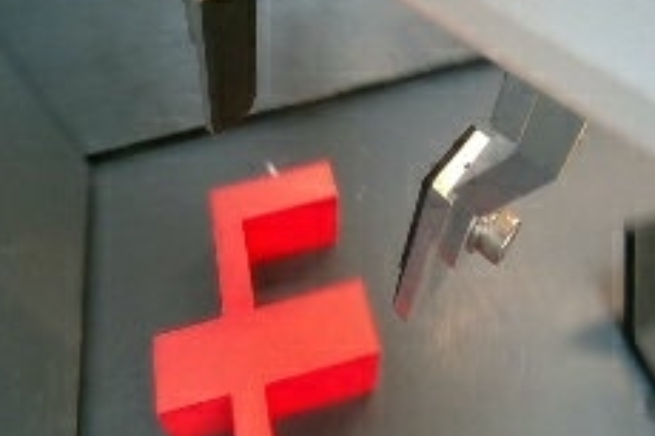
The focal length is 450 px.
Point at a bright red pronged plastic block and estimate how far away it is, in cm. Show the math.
Location: (246, 369)
Edge pixels: (166, 425), (377, 364)
Size in the image = √((377 - 166)² + (425 - 364)²) = 220 px
Physical size ≈ 9.8 cm
Distance from the camera = focal length × physical size / size in the image = 450 × 9.8 / 220 = 20.0 cm
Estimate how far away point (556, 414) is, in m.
0.208
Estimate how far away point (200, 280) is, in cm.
25.8
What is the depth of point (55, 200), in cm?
26.6
